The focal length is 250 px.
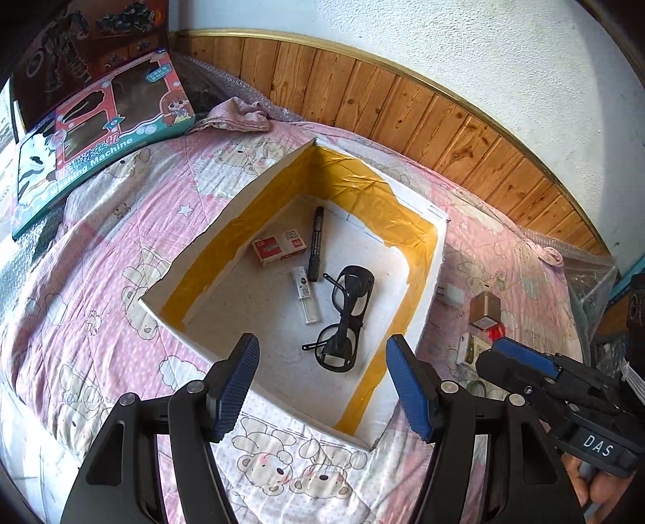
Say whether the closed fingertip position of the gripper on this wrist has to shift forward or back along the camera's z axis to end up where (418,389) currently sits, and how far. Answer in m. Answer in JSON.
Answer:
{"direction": "back", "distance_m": 0.055}

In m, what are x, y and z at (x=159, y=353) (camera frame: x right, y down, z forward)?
(-0.200, 0.099, 0.246)

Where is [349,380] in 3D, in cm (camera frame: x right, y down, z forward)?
(3.4, 13.4, 29.1)

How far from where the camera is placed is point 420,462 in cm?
24.7

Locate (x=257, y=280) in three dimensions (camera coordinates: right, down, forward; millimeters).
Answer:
(-86, 9, 324)

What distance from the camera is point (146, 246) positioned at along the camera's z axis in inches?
11.98

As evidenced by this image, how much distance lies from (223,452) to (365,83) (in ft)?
2.258

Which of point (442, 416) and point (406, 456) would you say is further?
point (406, 456)

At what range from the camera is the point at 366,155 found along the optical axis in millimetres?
529

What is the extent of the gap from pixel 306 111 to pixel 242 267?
0.443 meters

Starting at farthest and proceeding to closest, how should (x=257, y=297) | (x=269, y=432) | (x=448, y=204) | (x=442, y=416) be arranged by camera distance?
1. (x=448, y=204)
2. (x=257, y=297)
3. (x=269, y=432)
4. (x=442, y=416)

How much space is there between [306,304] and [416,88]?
49.8 cm

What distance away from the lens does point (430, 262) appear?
0.955ft

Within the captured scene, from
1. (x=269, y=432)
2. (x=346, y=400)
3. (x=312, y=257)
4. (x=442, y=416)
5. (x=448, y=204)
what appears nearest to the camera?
(x=442, y=416)

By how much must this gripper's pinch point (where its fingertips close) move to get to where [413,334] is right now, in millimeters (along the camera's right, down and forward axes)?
(87, 23, 90)

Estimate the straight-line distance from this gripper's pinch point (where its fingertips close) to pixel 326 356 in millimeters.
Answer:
176

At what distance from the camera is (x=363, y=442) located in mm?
162

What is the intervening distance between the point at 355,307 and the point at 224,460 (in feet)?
0.857

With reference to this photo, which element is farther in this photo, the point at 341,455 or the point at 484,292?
the point at 484,292

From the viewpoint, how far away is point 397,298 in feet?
1.197

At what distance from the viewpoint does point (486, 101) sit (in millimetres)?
355

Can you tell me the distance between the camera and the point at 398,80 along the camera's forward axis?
0.392m

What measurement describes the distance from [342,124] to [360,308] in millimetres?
455

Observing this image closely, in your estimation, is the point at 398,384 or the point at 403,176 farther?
the point at 403,176

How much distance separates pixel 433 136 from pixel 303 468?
673 millimetres

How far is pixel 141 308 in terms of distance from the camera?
10.36 inches

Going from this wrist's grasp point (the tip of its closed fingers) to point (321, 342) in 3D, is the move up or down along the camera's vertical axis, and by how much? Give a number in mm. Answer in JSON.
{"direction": "down", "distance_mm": 50}
